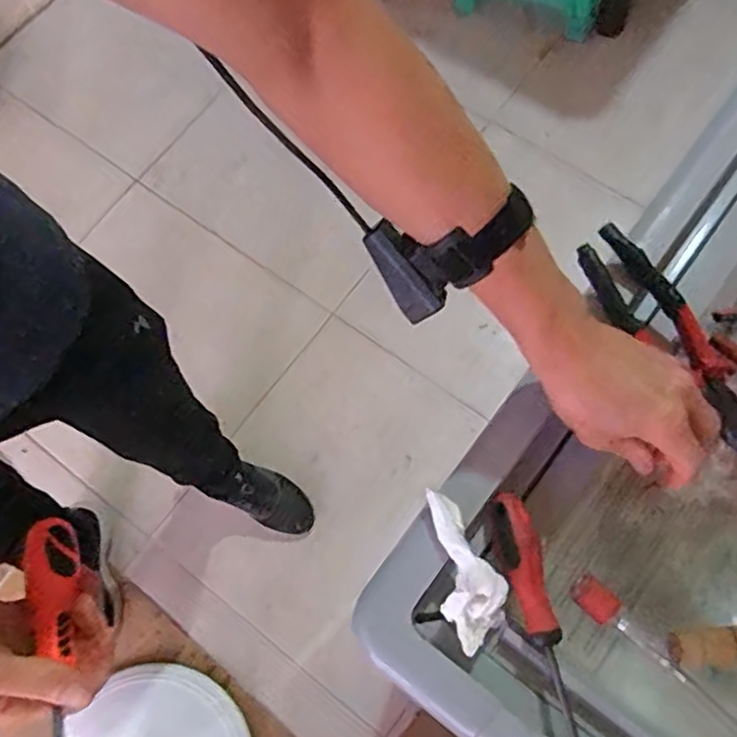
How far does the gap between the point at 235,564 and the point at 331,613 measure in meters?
0.205

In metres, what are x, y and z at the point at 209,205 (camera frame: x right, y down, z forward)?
(-0.357, -0.365, 1.526)

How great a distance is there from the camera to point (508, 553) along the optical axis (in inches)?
18.19

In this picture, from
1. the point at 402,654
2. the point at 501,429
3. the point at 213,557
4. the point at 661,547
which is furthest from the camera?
the point at 213,557

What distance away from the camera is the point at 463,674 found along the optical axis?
1.431 feet

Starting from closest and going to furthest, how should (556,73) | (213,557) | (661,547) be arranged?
1. (661,547)
2. (213,557)
3. (556,73)

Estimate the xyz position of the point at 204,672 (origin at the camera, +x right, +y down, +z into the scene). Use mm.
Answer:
(-297, 552, 1181)

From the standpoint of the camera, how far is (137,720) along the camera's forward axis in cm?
111.6

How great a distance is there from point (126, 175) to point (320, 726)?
1.238m

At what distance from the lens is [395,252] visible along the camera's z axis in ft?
1.455

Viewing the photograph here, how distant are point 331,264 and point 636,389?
1.101 m

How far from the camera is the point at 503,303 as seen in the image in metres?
0.425

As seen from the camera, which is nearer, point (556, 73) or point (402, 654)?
point (402, 654)

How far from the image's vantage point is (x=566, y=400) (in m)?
0.442

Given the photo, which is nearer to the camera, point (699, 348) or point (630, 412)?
point (630, 412)

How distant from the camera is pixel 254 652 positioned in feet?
3.913

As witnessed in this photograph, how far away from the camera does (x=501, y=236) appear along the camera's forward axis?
40.3 cm

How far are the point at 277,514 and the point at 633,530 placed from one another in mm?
779

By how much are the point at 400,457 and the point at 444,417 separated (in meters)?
0.121

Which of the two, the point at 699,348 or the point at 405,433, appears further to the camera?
the point at 405,433

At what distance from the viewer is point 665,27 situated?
56.27 inches

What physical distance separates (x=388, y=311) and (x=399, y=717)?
793 mm

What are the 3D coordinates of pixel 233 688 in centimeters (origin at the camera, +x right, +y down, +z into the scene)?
(-24.3, 58.1, 117.6)
